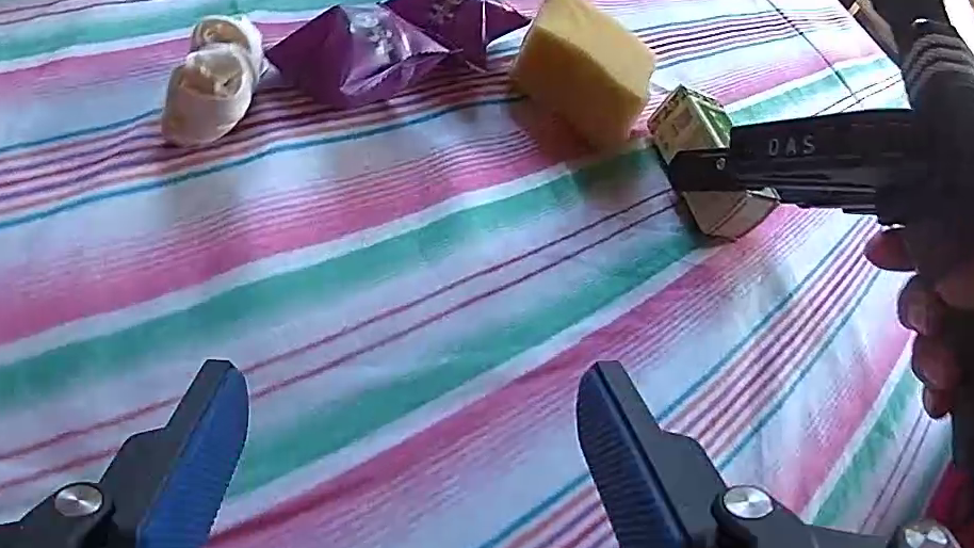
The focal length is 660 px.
is the yellow sponge block @ x=587, y=69 more than 6 inches across
Answer yes or no. Answer: No
How far should the purple snack packet @ x=457, y=6 move left/right, up/down and forward/back, in the camera's frame, to reach where the yellow sponge block @ x=587, y=69 is? Answer: 2.2 inches to the right, 1.1 inches down and 0.2 inches back
